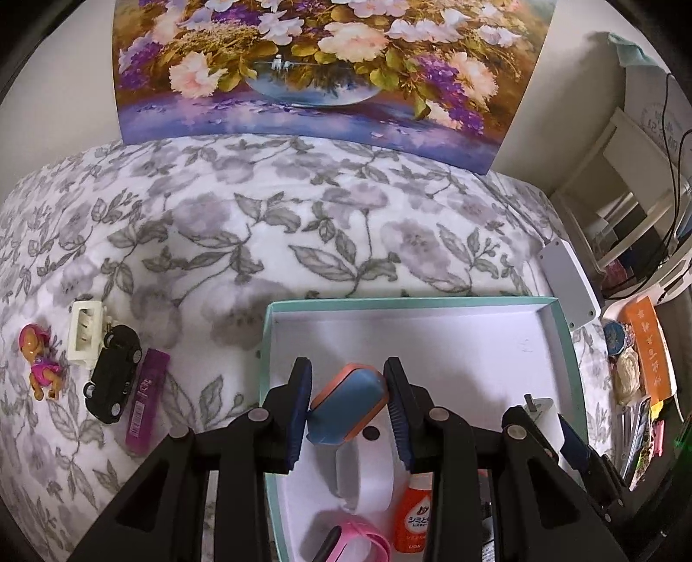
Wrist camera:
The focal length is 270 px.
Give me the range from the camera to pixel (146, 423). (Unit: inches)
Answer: 5.2 inches
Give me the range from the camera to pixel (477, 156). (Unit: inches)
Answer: 12.7 inches
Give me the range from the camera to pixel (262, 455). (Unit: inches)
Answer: 2.6 inches
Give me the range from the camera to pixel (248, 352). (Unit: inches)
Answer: 7.1 inches
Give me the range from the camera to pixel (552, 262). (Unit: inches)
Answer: 10.5 inches
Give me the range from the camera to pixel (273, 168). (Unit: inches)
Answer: 10.5 inches
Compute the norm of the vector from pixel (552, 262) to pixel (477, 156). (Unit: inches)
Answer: 7.4 inches
